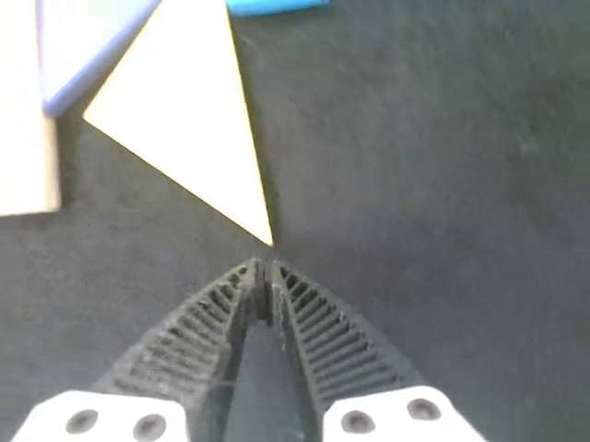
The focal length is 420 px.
The depth of pixel (324, 108) is 14.8 centimeters.
Pixel (451, 329) sits 14.4 centimeters from the camera.
Taking depth into account, pixel (459, 395) and pixel (74, 252) are 13.9 centimeters apart.
